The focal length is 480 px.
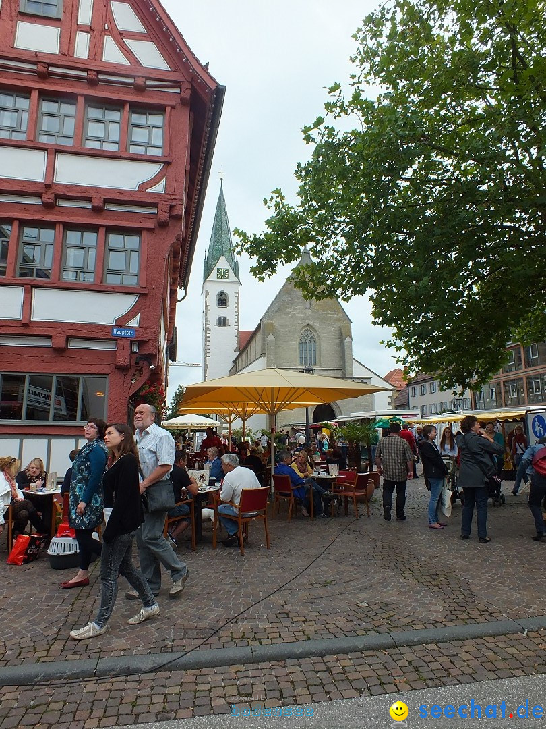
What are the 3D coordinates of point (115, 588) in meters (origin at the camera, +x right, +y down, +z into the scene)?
(-1.36, 1.93, 4.18)

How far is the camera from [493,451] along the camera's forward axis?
7426 mm

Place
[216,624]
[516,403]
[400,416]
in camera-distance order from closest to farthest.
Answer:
[216,624], [400,416], [516,403]

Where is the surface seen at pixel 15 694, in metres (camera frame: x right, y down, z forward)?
(-1.76, 2.25, 3.30)

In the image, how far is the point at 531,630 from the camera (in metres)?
4.25

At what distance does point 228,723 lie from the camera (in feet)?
9.62

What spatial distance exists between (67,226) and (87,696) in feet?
30.9

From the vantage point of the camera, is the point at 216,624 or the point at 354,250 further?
the point at 354,250

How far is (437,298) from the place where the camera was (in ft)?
27.2

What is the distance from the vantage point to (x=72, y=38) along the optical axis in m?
10.9

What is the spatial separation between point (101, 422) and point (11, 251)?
20.4 feet

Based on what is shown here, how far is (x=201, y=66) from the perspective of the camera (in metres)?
11.3

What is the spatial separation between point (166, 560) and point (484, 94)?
33.0 ft

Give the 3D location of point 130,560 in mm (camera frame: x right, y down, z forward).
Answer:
(-1255, 1724, 4262)

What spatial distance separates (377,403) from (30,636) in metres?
46.8

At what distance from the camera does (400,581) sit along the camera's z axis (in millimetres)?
5512

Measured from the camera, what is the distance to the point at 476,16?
316 inches

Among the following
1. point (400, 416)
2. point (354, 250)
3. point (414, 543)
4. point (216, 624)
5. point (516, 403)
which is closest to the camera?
point (216, 624)

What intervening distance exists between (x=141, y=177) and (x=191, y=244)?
7.55 m

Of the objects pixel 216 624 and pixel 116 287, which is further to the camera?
pixel 116 287

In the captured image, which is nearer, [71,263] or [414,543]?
[414,543]

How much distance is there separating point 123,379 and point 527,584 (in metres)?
7.93

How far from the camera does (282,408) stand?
11.6 meters
